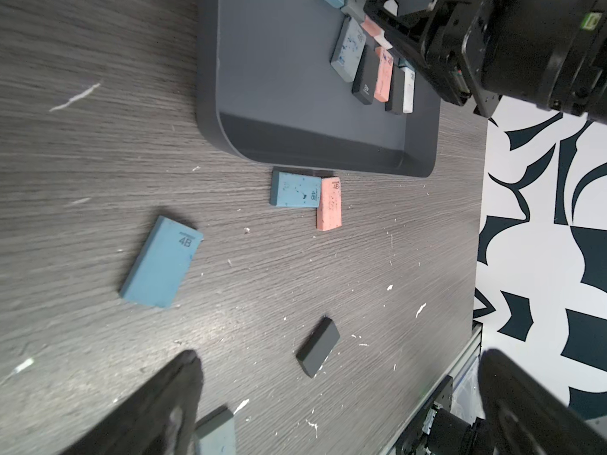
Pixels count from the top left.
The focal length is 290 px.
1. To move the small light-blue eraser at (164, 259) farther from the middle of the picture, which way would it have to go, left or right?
Left.
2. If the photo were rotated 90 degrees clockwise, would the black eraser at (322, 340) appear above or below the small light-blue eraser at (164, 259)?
Below.
